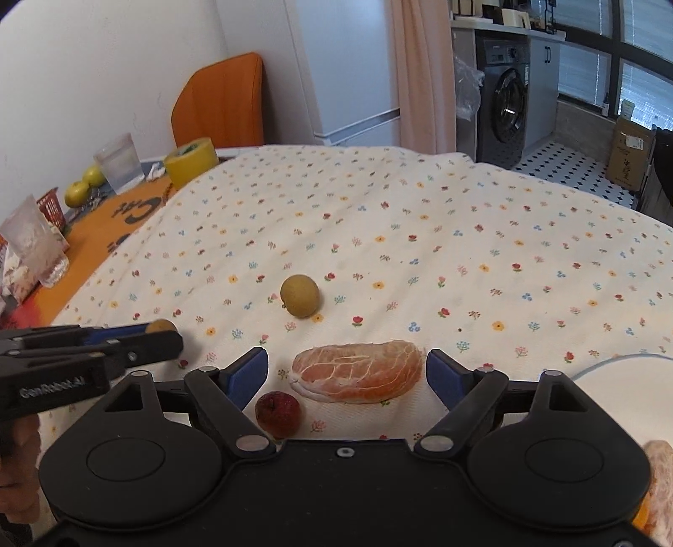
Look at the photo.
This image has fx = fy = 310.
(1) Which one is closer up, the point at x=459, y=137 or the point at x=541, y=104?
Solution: the point at x=459, y=137
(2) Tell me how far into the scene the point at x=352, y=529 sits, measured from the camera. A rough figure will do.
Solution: 4 centimetres
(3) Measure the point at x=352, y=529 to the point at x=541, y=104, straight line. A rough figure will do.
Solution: 234 centimetres
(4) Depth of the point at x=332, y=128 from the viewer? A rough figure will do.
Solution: 84 centimetres
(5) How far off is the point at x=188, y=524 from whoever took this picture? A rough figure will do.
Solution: 3 centimetres
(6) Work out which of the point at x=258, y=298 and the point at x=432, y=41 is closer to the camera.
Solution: the point at x=258, y=298
